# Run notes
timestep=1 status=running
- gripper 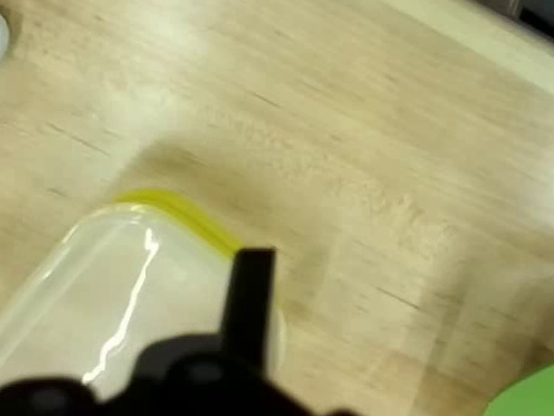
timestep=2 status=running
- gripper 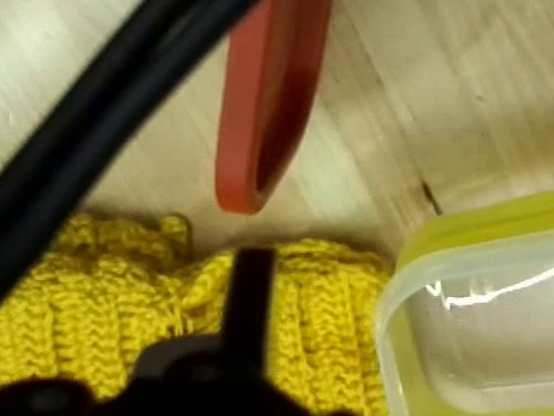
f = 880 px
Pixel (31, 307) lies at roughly 38 cm from the camera.
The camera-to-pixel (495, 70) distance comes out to 34 cm.
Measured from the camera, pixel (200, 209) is 39 cm away.
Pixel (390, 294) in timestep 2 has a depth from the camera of 32 cm.
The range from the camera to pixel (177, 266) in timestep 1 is 46 cm.
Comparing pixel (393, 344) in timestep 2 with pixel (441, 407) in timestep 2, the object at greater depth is pixel (441, 407) in timestep 2.
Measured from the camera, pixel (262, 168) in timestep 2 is 28 cm away.
